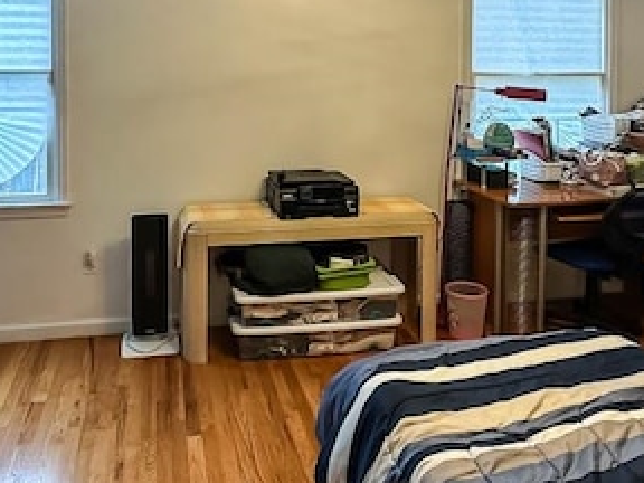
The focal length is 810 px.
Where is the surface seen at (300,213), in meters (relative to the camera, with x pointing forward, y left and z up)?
(4.11, 0.10, 0.15)

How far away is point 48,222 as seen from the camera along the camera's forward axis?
4.29 meters

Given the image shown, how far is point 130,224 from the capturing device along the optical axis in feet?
14.2

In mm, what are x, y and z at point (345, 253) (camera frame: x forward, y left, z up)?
(4289, -128, -59)

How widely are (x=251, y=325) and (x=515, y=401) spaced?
6.96 ft

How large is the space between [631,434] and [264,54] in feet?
9.96

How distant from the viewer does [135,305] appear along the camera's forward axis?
168 inches

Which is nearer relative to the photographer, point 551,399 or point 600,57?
point 551,399

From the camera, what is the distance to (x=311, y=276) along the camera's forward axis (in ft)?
13.2

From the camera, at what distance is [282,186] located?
13.5ft

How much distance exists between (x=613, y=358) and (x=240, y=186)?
256cm

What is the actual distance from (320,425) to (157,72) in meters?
2.49

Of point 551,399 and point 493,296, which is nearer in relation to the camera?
point 551,399

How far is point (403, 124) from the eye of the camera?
182 inches

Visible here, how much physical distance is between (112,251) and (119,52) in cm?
105

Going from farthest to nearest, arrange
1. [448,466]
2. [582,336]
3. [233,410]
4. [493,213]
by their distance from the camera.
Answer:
[493,213], [233,410], [582,336], [448,466]

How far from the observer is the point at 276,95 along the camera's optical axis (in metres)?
4.43

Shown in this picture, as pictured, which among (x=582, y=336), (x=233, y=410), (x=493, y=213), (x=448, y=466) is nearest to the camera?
(x=448, y=466)

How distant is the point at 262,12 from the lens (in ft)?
14.2

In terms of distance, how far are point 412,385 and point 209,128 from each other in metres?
2.54

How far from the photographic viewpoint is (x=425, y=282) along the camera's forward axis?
14.0 ft

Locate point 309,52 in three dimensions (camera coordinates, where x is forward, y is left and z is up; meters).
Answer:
(4.43, 0.07, 1.05)

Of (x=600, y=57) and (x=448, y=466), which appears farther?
(x=600, y=57)
